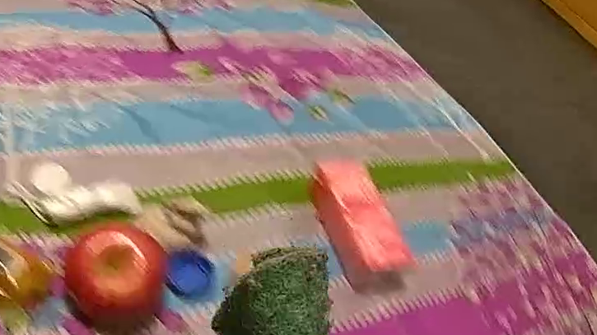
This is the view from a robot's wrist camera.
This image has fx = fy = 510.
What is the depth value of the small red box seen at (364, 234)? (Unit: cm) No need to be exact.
47

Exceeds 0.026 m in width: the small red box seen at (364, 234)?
yes

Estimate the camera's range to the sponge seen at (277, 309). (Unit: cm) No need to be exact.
12

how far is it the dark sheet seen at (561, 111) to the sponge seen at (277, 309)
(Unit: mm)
1018

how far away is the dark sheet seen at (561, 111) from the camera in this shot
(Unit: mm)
921

